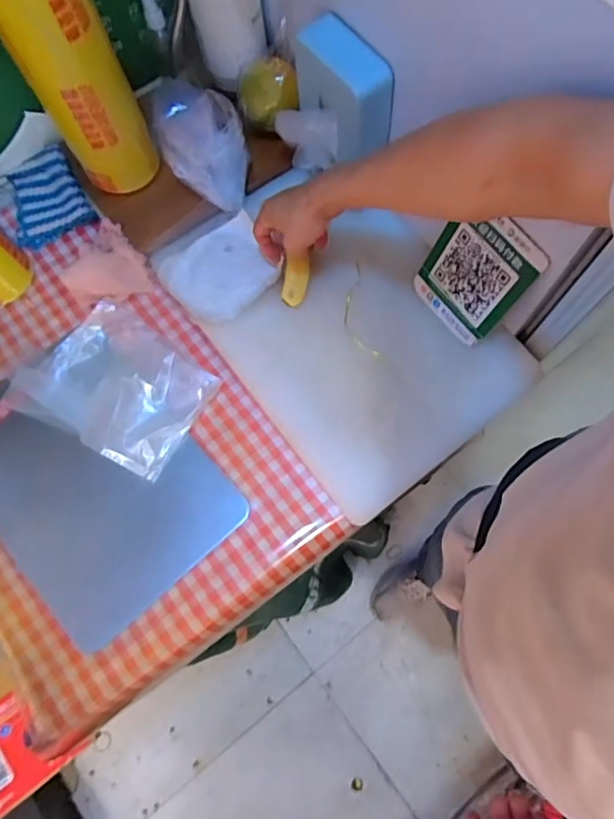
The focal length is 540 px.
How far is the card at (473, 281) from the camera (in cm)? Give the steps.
Edges: (518, 223), (436, 315)
Physical size ≈ 14.2 cm
Size in the image = √((518 - 436)² + (315 - 223)²) = 123 px
Distance = focal length · physical size / size in the image = 540 · 14.2 / 123 = 62.3 cm
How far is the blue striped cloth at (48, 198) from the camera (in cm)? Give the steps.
Edges: (25, 163), (64, 235)
Physical size ≈ 11.3 cm
Size in the image = √((64 - 25)² + (235 - 163)²) = 82 px
Distance = focal length · physical size / size in the image = 540 · 11.3 / 82 = 74.4 cm
